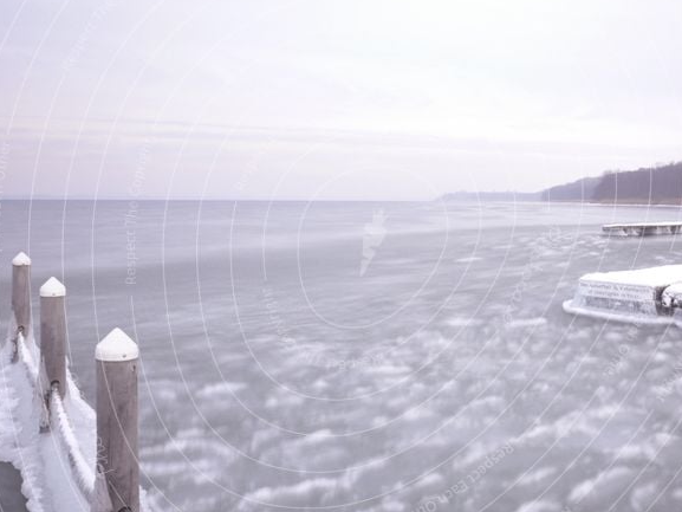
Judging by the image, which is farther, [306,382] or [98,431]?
[306,382]

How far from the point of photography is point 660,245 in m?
35.1

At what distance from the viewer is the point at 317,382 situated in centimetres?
943

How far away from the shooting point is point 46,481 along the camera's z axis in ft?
19.5

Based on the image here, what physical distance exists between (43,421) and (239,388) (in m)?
2.98

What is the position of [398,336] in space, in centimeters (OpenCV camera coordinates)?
(121, 168, 1270)

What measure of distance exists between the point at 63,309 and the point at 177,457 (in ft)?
6.74

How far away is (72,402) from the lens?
25.5ft

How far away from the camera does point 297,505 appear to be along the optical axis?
222 inches

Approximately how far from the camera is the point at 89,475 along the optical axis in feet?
16.6

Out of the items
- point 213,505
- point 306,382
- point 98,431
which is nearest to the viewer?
point 98,431

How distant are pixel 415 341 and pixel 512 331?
2.17 meters

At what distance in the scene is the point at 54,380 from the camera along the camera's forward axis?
272 inches

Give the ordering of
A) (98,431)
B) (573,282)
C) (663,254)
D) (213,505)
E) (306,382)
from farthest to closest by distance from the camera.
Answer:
1. (663,254)
2. (573,282)
3. (306,382)
4. (213,505)
5. (98,431)

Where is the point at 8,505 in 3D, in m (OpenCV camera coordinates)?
(-3.02, 2.28, 5.71)

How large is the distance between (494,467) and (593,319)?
25.6 ft

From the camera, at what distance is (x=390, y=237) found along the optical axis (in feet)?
166

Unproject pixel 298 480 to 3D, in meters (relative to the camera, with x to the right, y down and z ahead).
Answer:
(-0.42, 2.25, 6.12)

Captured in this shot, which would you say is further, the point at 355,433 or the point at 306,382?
the point at 306,382

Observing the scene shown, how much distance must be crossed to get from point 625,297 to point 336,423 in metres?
8.09

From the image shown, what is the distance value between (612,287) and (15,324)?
37.6ft

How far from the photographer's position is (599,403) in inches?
314
